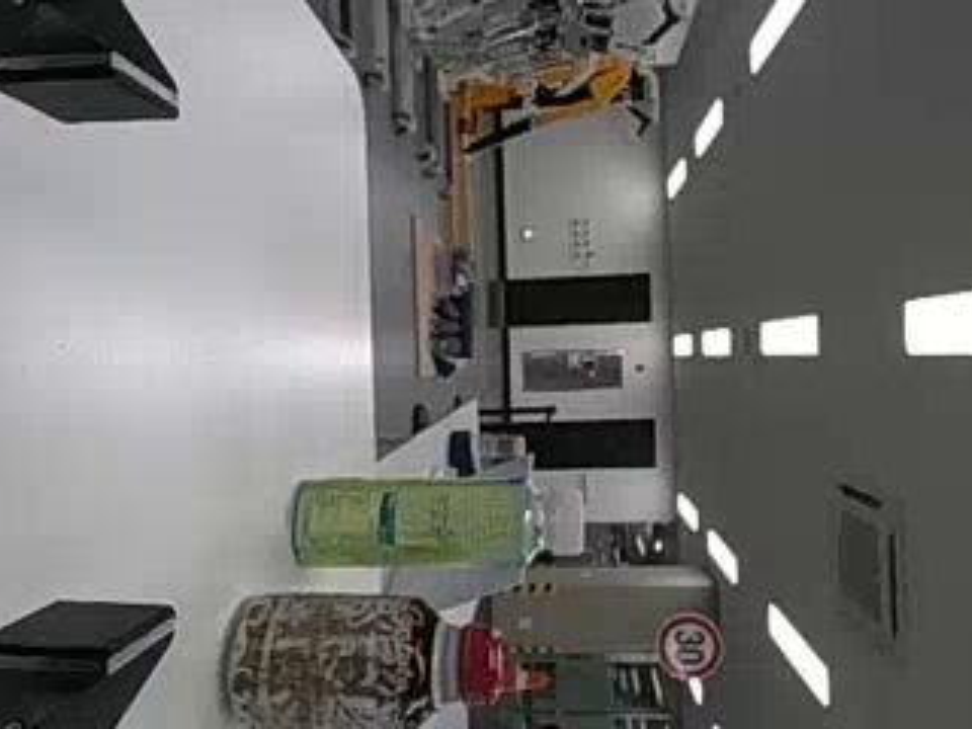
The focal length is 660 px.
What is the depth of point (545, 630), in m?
8.155
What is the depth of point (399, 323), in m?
4.273
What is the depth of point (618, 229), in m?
11.190
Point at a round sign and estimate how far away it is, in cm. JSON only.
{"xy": [691, 645], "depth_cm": 464.4}
